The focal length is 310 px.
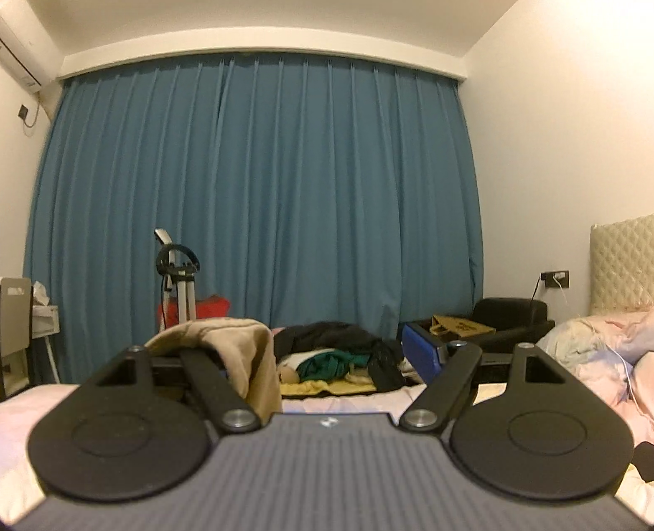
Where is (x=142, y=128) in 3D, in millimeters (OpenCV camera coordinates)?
(-1214, -880, 1622)

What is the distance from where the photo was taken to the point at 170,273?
3.574 ft

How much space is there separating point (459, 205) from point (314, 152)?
106.1 centimetres

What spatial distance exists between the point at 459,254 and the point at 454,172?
0.584 meters

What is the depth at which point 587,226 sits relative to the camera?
3.614ft

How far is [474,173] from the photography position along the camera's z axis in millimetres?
2025

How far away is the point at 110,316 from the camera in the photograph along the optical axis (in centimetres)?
155.0

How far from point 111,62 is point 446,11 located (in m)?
2.339

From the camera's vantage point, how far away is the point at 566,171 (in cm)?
119.7

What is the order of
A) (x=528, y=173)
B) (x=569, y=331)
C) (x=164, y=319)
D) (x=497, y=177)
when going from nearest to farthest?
(x=569, y=331), (x=164, y=319), (x=528, y=173), (x=497, y=177)

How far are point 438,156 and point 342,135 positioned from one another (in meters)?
0.696

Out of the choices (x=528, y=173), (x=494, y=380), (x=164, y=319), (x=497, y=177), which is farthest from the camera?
(x=497, y=177)

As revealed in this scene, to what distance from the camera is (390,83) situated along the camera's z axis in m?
1.937

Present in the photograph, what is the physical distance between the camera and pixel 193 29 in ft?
5.005

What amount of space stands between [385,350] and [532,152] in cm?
139.5

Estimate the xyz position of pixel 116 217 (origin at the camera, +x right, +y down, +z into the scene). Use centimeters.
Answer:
(-130.5, -28.4, 158.8)

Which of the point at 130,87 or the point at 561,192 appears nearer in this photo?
the point at 561,192

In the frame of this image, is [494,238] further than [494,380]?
Yes

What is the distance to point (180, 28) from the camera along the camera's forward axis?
1.489 meters

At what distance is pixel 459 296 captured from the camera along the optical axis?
1984 millimetres

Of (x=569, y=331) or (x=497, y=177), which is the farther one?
(x=497, y=177)

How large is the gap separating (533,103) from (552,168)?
1.358ft

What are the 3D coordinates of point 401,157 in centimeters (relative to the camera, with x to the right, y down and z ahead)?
(49.4, -71.3, 192.8)
